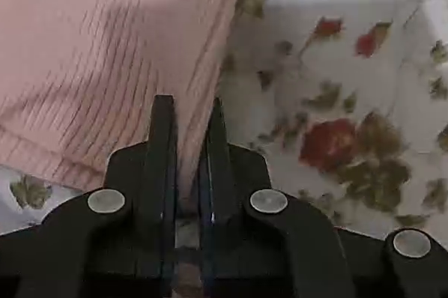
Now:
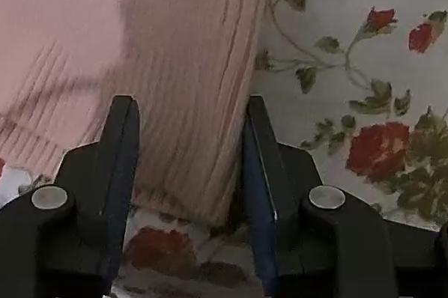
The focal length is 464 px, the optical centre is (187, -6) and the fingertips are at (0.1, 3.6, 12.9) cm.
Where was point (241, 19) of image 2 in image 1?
[210, 31]
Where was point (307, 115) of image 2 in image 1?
[266, 111]
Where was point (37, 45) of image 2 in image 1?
[22, 54]
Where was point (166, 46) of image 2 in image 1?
[141, 56]
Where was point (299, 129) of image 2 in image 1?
[259, 123]
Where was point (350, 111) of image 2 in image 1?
[303, 109]
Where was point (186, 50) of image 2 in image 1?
[160, 59]
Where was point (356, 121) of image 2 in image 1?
[308, 118]
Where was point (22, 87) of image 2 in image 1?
[8, 94]
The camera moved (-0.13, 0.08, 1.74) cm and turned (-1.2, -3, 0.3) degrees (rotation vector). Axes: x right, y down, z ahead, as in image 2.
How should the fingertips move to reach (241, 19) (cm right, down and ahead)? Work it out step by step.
In image 1: (210, 31)
Lens distortion: too large to triangulate
Estimated depth ≈ 12.3 cm
Right of the camera = (x − centre x) × depth ÷ focal length = (241 − 187) × 12.3 ÷ 464 = 1.4 cm
Down from the camera = (y − centre y) × depth ÷ focal length = (19 − (-6)) × 12.3 ÷ 464 = 0.7 cm
From the fingertips = (right, down, depth) − fingertips = (1.4, 0.7, 12.3) − (0.1, 3.6, 12.9) = (1.3, -2.9, -0.6) cm
Between the fingers? no
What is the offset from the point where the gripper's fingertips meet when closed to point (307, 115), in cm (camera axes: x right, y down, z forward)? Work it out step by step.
In image 1: (266, 111)
Lens distortion: too large to triangulate
Estimated depth ≈ 11.9 cm
Right of the camera ≈ 3.2 cm
Down from the camera ≈ 3.3 cm
From the fingertips = (right, down, depth) − fingertips = (3.2, 3.3, 11.9) − (0.1, 3.6, 12.9) = (3.1, -0.3, -1.0) cm
Between the fingers? maybe
